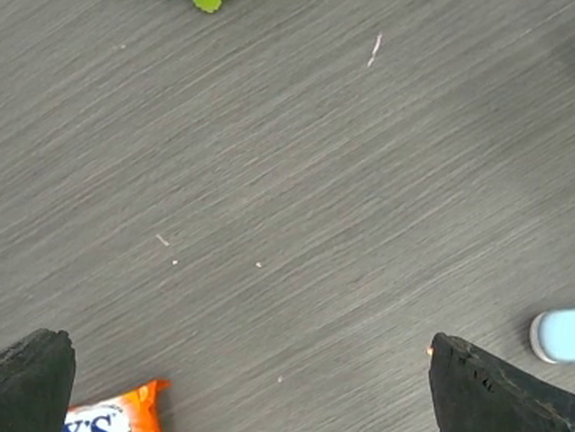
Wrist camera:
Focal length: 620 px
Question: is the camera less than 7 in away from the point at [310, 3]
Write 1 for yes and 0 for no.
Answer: 0

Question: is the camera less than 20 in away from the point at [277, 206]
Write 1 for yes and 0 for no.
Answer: 1

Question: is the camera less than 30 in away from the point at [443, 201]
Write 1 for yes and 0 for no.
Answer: 1

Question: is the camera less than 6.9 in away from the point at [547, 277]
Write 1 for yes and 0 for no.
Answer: 0

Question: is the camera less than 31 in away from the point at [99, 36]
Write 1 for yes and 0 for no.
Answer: 1

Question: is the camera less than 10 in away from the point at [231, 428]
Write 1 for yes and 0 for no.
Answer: 0

